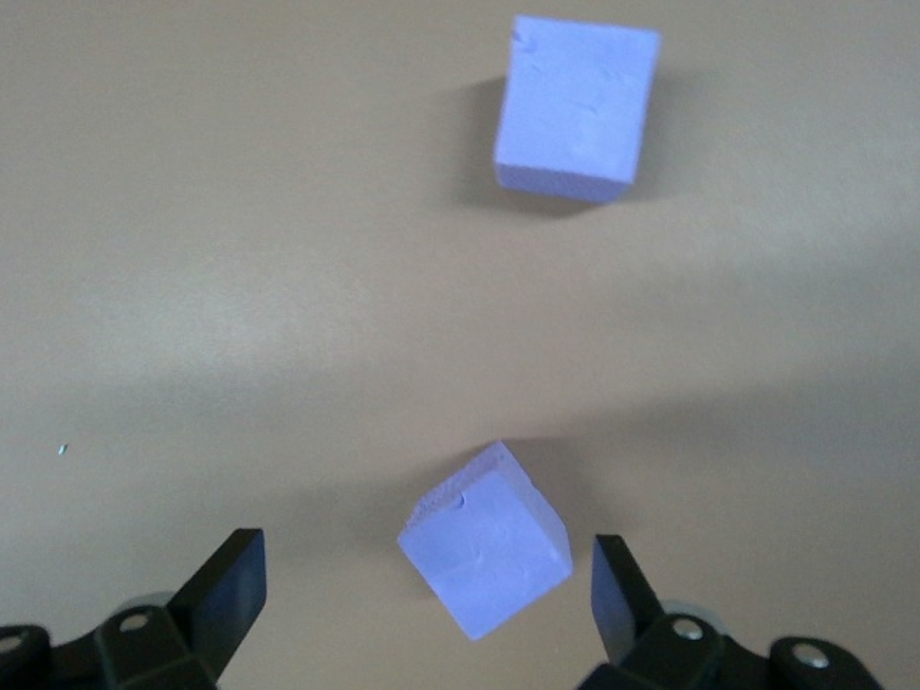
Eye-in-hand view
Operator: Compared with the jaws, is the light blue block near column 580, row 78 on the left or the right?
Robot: right
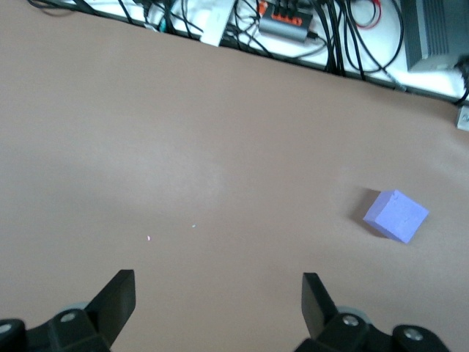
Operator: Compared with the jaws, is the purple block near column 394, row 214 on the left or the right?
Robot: right
